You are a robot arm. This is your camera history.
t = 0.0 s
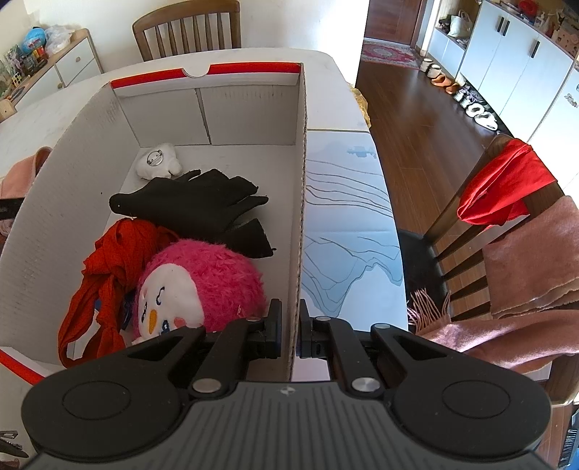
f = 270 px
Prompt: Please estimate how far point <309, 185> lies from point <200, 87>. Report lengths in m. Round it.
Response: around 0.15 m

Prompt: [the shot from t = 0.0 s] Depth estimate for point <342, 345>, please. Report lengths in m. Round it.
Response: around 0.07 m

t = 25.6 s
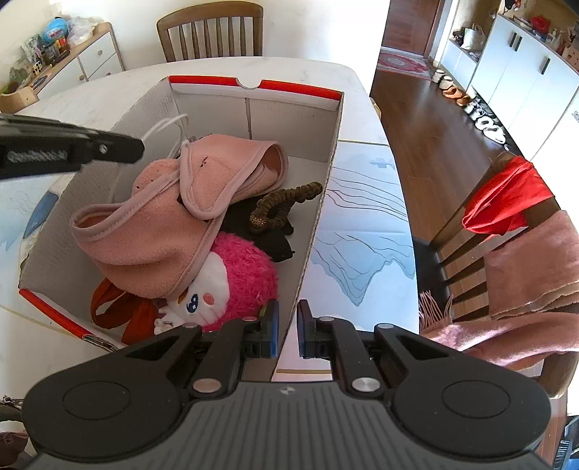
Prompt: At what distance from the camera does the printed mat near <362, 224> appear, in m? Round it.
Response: around 0.29 m

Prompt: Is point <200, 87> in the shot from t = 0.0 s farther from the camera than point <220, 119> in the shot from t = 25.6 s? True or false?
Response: false

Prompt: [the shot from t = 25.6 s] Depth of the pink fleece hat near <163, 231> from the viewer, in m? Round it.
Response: around 0.17 m

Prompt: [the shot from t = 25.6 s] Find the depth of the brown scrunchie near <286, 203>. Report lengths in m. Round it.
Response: around 0.25 m

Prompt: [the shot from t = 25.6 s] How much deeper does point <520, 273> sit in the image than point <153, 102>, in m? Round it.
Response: around 0.09 m

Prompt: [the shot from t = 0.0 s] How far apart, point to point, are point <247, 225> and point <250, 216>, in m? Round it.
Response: around 0.07 m

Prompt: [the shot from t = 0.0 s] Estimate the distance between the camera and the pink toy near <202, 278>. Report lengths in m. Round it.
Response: around 0.14 m

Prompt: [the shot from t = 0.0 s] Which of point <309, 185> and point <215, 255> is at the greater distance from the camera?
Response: point <309, 185>

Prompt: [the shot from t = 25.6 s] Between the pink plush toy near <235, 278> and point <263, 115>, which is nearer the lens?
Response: the pink plush toy near <235, 278>

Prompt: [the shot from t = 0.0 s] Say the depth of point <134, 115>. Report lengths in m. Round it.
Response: around 0.25 m

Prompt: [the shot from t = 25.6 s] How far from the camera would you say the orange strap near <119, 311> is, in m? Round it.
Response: around 0.18 m

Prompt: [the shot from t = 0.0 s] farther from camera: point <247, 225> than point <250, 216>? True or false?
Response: false

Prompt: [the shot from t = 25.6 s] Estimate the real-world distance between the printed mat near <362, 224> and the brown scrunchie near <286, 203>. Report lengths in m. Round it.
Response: around 0.09 m

